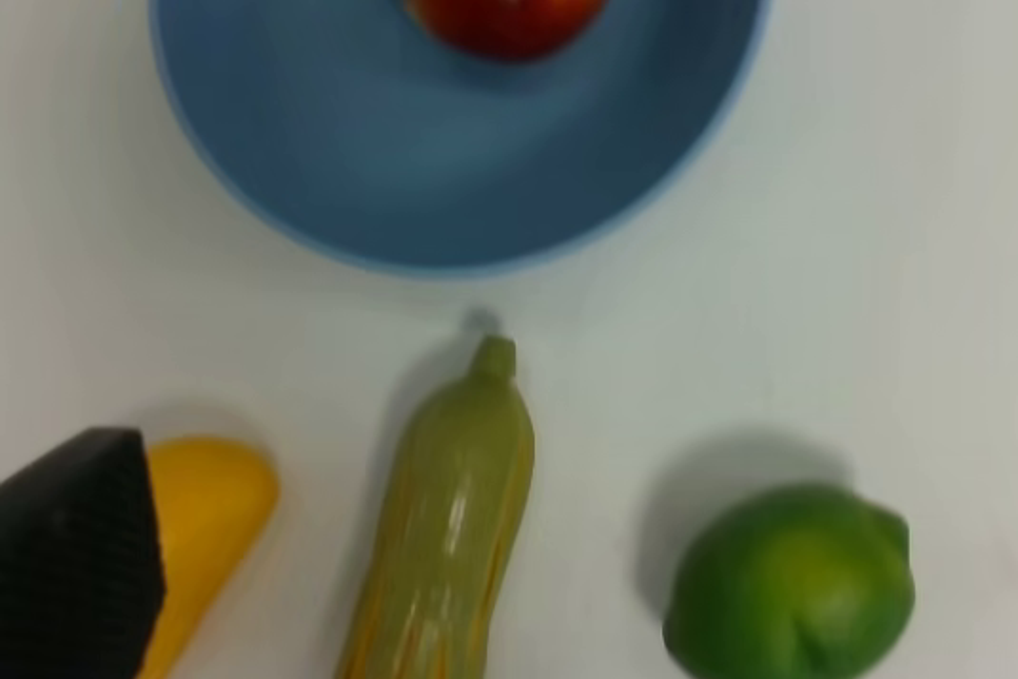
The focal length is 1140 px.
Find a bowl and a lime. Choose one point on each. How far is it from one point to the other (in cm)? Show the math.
Bowl: at (400, 153), depth: about 43.1 cm
Lime: at (792, 590), depth: about 34.7 cm
Gap across the image: about 19.2 cm
Depth gap = 43.1 - 34.7 = 8.4 cm
Straight-line distance = sqrt(gap across the image^2 + depth gap^2) = sqrt(19.2^2 + 8.4^2) = 21.0 cm
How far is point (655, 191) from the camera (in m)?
0.351
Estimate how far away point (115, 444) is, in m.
0.111
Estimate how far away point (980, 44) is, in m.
0.412
